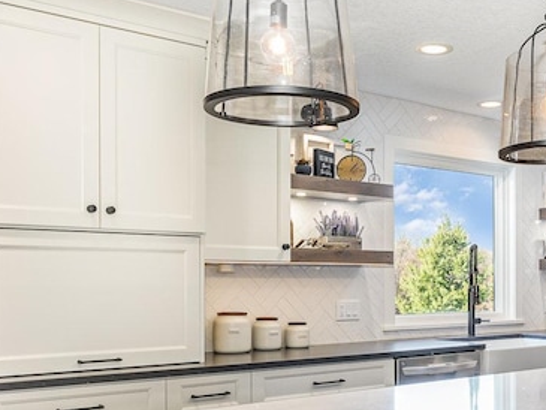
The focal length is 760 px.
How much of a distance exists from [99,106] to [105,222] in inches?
18.1

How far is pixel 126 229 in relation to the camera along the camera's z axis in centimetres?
331

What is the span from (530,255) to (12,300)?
141 inches

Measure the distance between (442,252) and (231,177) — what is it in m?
1.89

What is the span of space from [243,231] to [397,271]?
1418 millimetres

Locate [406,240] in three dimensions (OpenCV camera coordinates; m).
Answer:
(0.88, 0.23, 4.92)

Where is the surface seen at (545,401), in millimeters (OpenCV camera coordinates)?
(796, 577, 2105)

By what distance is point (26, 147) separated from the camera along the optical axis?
10.3 feet

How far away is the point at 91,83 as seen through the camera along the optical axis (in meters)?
3.29

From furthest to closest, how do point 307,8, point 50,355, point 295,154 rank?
point 295,154, point 50,355, point 307,8

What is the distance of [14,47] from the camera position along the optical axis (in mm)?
3147

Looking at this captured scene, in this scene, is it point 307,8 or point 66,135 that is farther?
point 66,135

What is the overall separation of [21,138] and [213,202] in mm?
906

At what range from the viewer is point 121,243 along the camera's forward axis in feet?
10.9

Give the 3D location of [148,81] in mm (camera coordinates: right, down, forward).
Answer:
(-489, -502, 3418)

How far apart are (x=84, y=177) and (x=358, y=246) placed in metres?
1.61

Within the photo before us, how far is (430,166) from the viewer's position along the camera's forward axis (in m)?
5.03

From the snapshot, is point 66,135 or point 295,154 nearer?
point 66,135

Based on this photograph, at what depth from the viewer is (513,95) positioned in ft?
7.42

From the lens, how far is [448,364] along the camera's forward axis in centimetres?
402

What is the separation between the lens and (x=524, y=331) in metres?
5.16

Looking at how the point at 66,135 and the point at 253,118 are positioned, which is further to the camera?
the point at 66,135

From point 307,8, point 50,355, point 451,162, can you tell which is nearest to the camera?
point 307,8
